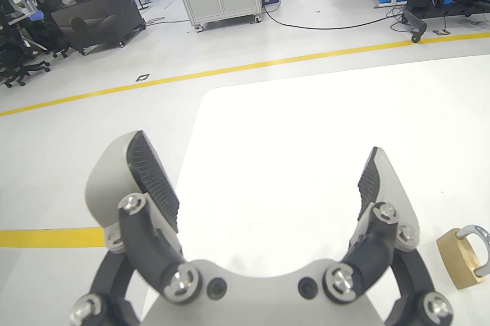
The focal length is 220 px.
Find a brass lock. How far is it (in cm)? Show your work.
Position in the image: (460, 259)
Endpoints: (460, 229), (481, 282)
Size in the image = sqrt((481 - 460)^2 + (282 - 229)^2) = 57 px
Actual size ≈ 4.8 cm
Distance from the camera = focal length * actual size / size in the image = 220 * 4.8 / 57 = 18.5 cm
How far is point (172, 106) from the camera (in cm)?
174.3
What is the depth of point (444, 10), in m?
1.87
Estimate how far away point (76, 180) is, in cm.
132.5
